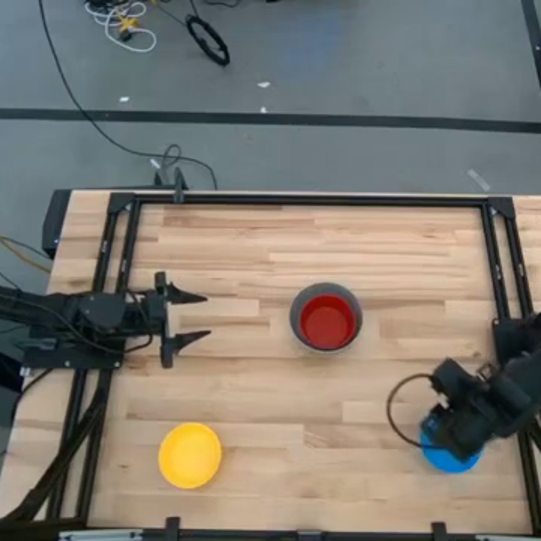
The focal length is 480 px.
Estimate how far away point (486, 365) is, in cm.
86.6
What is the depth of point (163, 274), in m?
0.921
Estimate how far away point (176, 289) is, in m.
0.924
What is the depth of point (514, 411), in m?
0.670
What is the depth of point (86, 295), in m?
0.860
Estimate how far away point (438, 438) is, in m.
0.808
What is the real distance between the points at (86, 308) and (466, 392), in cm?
64.8
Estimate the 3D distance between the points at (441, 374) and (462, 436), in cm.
14.6
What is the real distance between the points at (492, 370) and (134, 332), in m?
0.653
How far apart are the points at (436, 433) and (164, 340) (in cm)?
51.4
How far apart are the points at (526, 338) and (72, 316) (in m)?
0.839
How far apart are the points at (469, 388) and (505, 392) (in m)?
0.139
